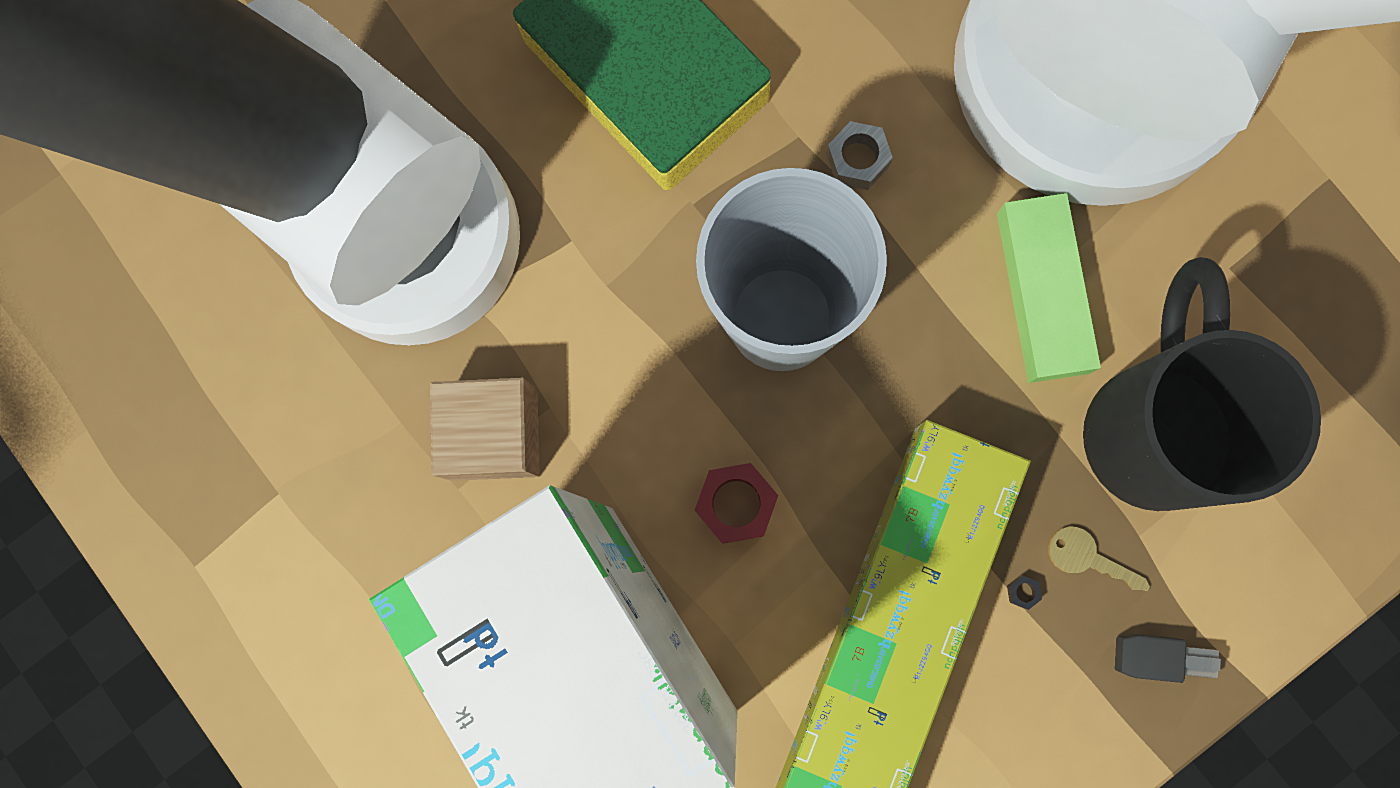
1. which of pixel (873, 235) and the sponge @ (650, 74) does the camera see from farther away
sponge @ (650, 74)
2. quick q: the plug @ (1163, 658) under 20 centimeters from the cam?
no
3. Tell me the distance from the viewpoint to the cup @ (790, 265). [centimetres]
56.0
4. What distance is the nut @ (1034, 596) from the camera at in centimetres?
54.3
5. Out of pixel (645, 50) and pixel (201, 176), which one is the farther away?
pixel (645, 50)
